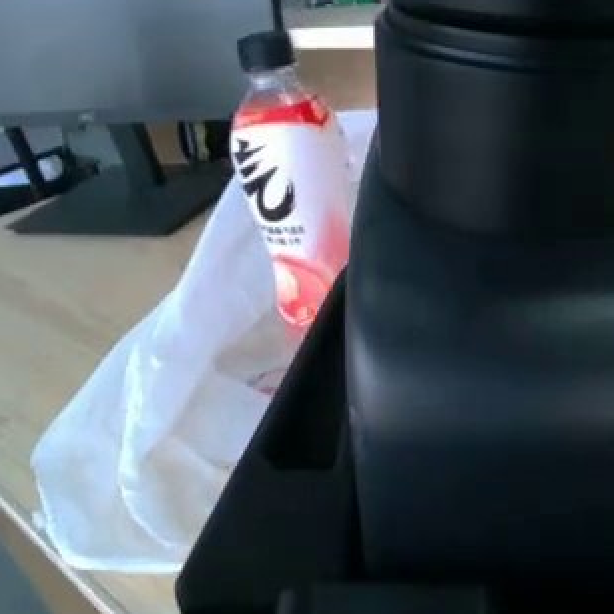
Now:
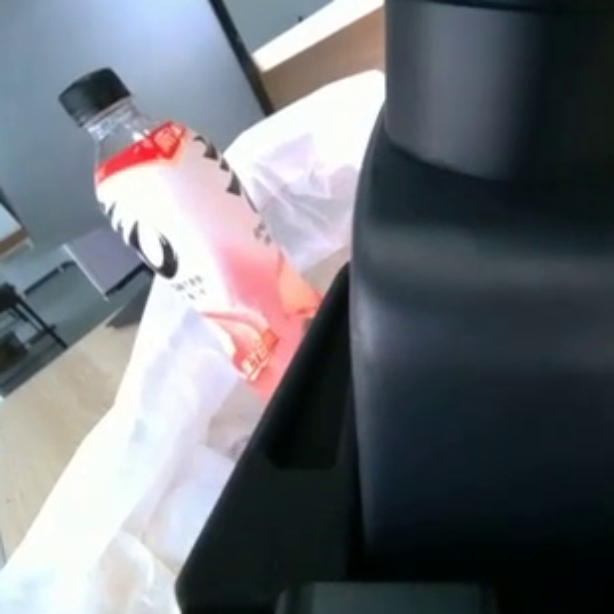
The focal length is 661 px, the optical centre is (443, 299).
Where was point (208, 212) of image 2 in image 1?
[331, 178]
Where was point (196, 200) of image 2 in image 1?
[326, 166]
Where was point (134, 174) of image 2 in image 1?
[285, 128]
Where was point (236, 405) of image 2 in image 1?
[250, 342]
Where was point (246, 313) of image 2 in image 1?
[322, 268]
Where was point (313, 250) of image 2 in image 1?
hidden
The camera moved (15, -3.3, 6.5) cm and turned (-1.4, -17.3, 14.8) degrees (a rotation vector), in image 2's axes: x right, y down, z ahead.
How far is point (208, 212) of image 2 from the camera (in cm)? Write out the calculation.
In image 1: (331, 178)
Lens distortion: small
With the camera's turn undone = (331, 178) rotated by (1.4, 17.3, -14.8) degrees = (501, 170)
Disparity in x = 501 - 208 = 293 px
Pixels from centre = 501 - 443 = 58 px
Depth = (focal length · move right - pixels from centre · move ahead) / disparity = (661 · 15 - 58 · 6.5) / 293 = (9915 - 377) / 293 = 9538 / 293 = 32.6 cm
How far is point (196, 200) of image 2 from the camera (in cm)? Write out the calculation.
In image 1: (326, 166)
Lens distortion: small
With the camera's turn undone = (326, 166) rotated by (1.4, 17.3, -14.8) degrees = (493, 160)
Disparity in x = 493 - 196 = 297 px
Pixels from centre = 493 - 443 = 50 px
Depth = (focal length · move right - pixels from centre · move ahead) / disparity = (661 · 15 - 50 · 6.5) / 297 = (9915 - 325) / 297 = 9590 / 297 = 32.3 cm
